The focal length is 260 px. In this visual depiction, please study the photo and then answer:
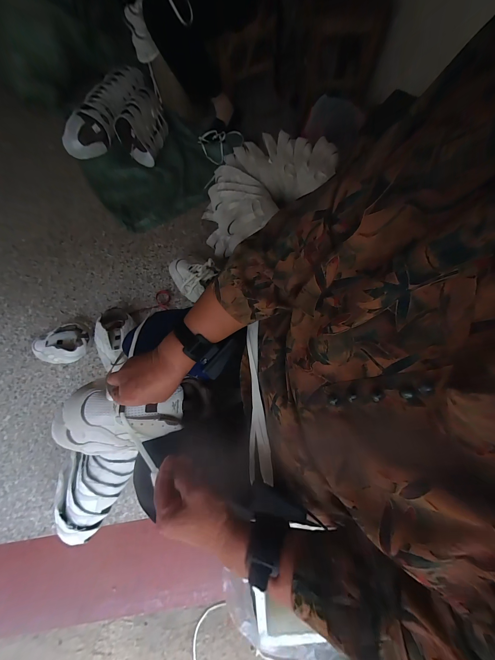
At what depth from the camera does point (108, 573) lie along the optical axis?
2.377ft

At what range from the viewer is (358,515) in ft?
0.729

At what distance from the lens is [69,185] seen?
3.803 feet

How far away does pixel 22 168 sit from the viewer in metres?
1.246

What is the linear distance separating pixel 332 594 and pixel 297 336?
0.831ft

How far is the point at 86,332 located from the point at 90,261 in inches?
12.85

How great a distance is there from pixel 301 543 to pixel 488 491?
0.756 feet

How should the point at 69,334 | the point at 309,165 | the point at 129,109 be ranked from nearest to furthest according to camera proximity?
the point at 309,165, the point at 69,334, the point at 129,109

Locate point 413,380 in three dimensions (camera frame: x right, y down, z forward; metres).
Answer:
(0.126, 0.039, 0.196)

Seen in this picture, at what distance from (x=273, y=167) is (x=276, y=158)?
28 millimetres

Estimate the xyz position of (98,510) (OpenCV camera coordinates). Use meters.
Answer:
(-0.402, 0.485, 0.693)

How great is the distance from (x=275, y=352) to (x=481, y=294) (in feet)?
0.811

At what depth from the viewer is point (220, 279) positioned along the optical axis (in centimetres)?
33.4

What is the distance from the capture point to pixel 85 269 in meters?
1.022

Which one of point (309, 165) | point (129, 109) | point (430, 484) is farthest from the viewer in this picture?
point (129, 109)

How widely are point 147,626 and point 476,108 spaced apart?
45.80 inches

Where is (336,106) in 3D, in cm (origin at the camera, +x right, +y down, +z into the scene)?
(37.0, -93.0, 107.5)

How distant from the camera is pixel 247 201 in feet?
2.470

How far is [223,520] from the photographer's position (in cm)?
29.9

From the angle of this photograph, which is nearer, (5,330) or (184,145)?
(5,330)

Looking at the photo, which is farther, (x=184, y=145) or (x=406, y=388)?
(x=184, y=145)

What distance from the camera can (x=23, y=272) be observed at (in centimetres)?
103.6

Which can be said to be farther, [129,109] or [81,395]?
[129,109]
